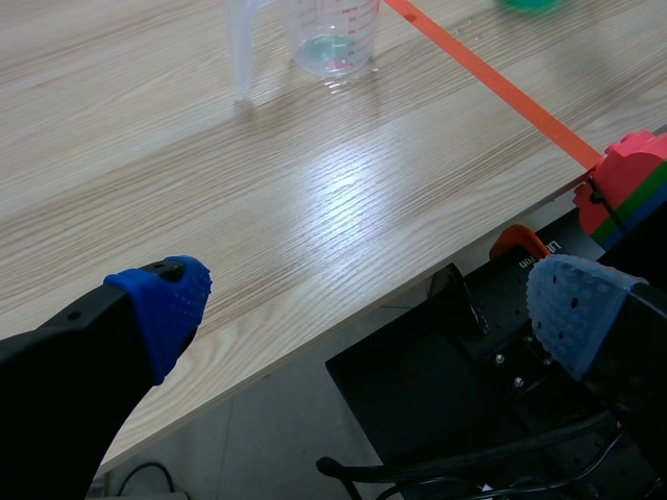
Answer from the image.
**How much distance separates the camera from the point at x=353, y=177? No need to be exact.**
The scene depth at the point at x=353, y=177 is 12 inches.

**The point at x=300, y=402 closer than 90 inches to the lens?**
Yes.

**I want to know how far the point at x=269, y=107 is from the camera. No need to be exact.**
Looking through the camera, the point at x=269, y=107 is about 14 inches away.

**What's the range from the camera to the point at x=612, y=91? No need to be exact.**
The range from the camera to the point at x=612, y=91 is 13 inches.

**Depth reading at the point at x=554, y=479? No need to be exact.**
The depth of the point at x=554, y=479 is 15 inches.

